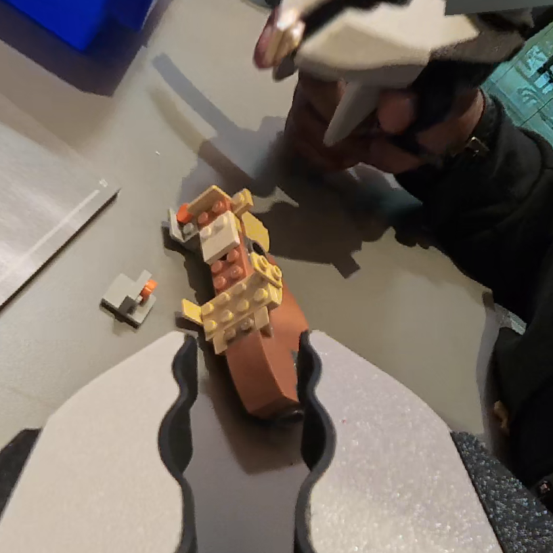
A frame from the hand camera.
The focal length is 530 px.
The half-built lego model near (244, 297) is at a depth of 19.6 cm.
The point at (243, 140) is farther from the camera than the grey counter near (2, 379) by 18.0 cm.
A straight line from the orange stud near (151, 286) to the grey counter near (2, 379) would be 6.2 cm long.
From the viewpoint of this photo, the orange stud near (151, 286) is 19.2 cm away.
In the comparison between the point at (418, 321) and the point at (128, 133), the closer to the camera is the point at (128, 133).
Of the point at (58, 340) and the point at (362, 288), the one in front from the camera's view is the point at (58, 340).
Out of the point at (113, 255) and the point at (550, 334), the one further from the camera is the point at (550, 334).
